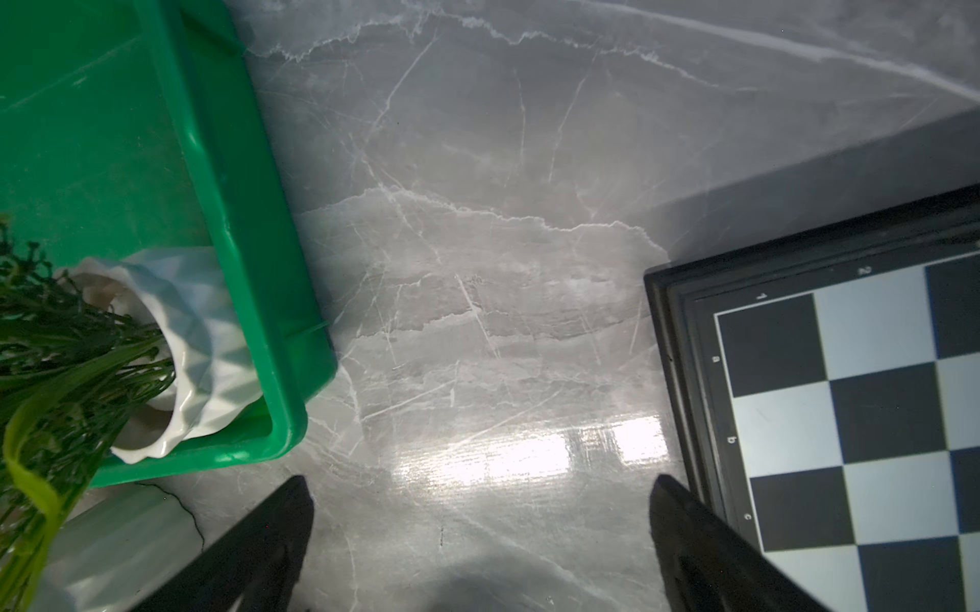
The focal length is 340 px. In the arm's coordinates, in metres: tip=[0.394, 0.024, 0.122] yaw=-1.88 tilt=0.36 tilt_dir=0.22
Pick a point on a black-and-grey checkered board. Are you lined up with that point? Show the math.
Black-and-grey checkered board: pixel (852, 362)
Where the gripper would land: (516, 362)
Error right in the image ≈ 0.137 m
Error up in the image ≈ 0.023 m
Image right, in the arm's axes = (cos(yaw), sin(yaw)) = (cos(-1.88), sin(-1.88)) = (-0.304, -0.953)
Image up, in the arm's axes = (-sin(yaw), cos(yaw)) = (0.953, -0.304)
Move = error right × image right + error up × image up = 0.137 × (-0.304, -0.953) + 0.023 × (0.953, -0.304) = (-0.020, -0.138) m
Target = tip + move = (0.394, 0.024) + (-0.020, -0.138) = (0.374, -0.114) m
Length of the move = √((-0.020)² + (-0.138)²) = 0.139 m
Lined up (within 0.02 m)? 0.139 ≥ 0.02, so no
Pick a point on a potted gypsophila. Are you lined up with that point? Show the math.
Potted gypsophila: pixel (127, 371)
Where the gripper would land: (516, 362)
Error right in the image ≈ -0.162 m
Error up in the image ≈ 0.012 m (measured parallel to the ground, though from here the point appears below the landing spot)
Image right, in the arm's axes = (cos(yaw), sin(yaw)) = (cos(-1.88), sin(-1.88)) = (-0.304, -0.953)
Image up, in the arm's axes = (-sin(yaw), cos(yaw)) = (0.953, -0.304)
Move = error right × image right + error up × image up = -0.162 × (-0.304, -0.953) + 0.012 × (0.953, -0.304) = (0.061, 0.151) m
Target = tip + move = (0.394, 0.024) + (0.061, 0.151) = (0.455, 0.175) m
Length of the move = √(0.061² + 0.151²) = 0.163 m
Lined up (within 0.02 m)? 0.163 ≥ 0.02, so no
